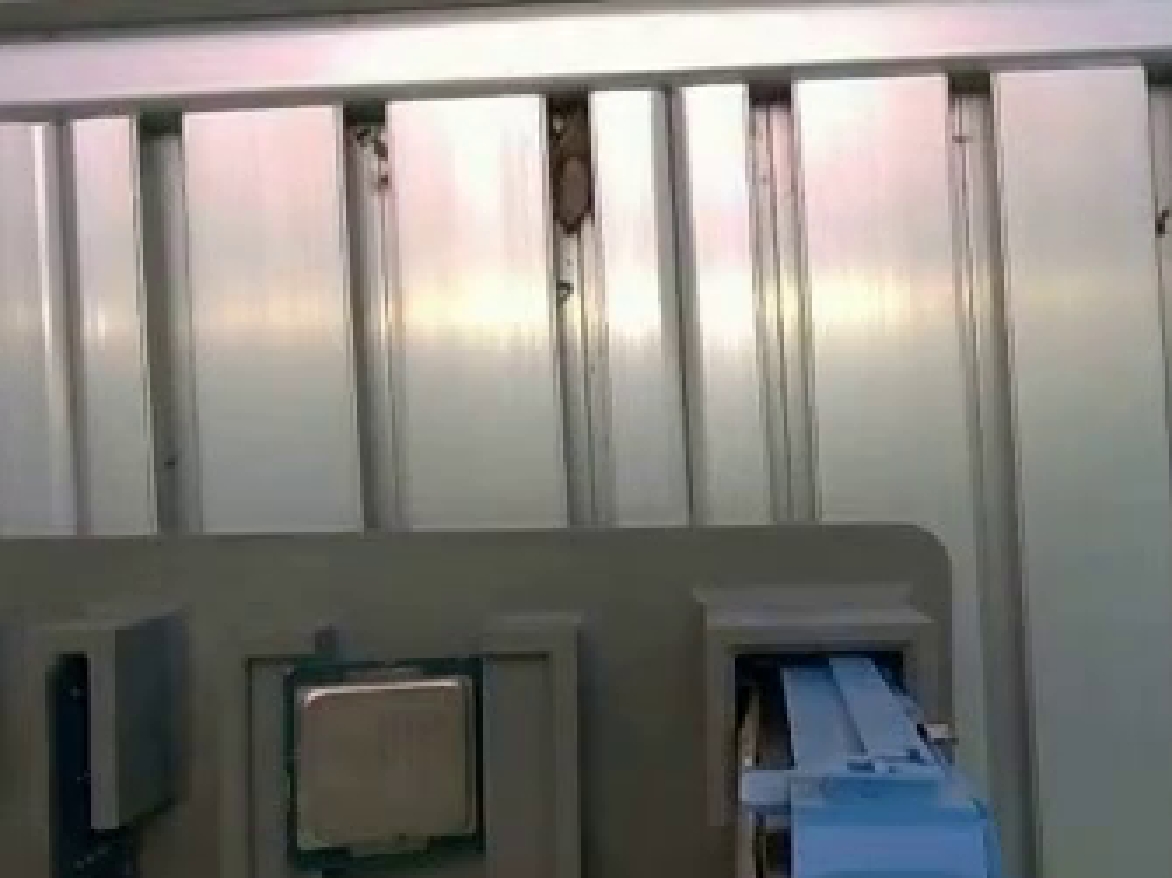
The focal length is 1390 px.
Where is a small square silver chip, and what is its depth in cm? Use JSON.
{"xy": [383, 739], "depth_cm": 25.0}
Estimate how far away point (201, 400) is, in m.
0.27
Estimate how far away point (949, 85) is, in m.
0.28
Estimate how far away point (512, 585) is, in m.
0.26
